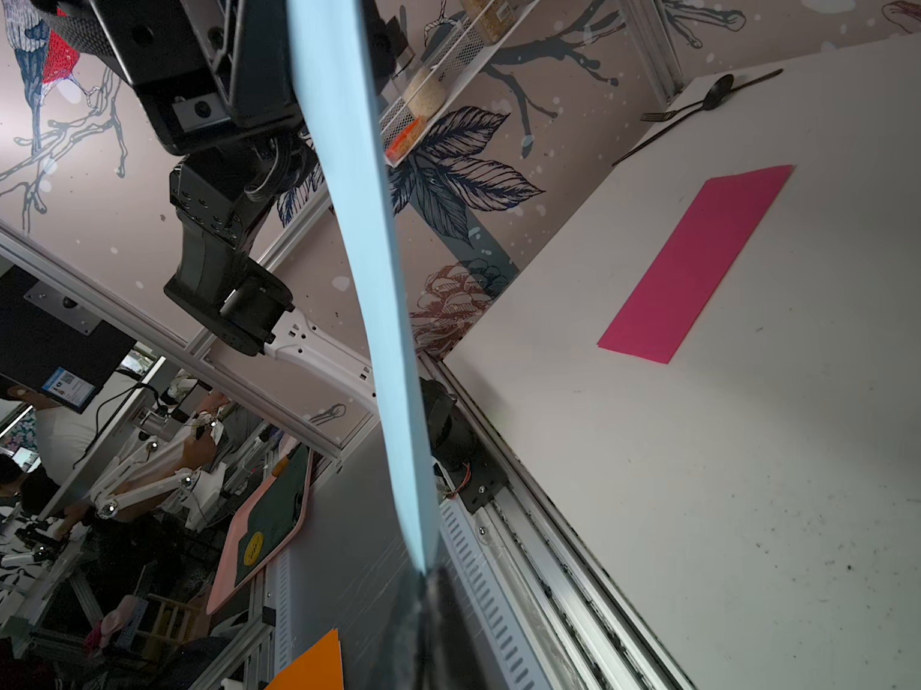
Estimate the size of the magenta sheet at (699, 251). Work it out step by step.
True size ≈ 29.9 cm
Edge pixels: (631, 355), (752, 171)
Size in pixels = √((752 - 631)² + (355 - 171)²) = 220 px
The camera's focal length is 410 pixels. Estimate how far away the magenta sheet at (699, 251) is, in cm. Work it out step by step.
Depth = focal length × true size / size in pixels = 410 × 29.9 / 220 = 55.7 cm
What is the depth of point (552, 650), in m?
0.399
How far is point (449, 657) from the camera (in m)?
0.074
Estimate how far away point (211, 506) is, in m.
1.279
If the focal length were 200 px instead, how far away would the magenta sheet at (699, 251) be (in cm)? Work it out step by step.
Depth = focal length × true size / size in pixels = 200 × 29.9 / 220 = 27.2 cm
